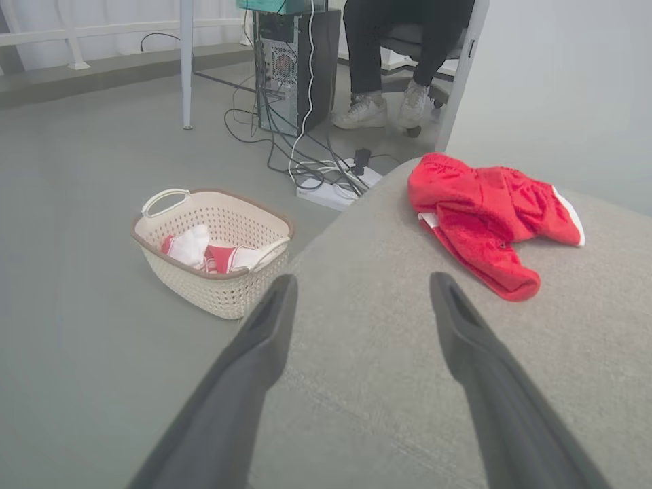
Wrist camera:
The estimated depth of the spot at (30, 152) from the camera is 4.1 feet.
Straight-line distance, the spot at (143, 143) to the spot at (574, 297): 4.9 feet.
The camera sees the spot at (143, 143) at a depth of 4.5 feet.
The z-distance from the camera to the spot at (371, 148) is 5.0 feet.
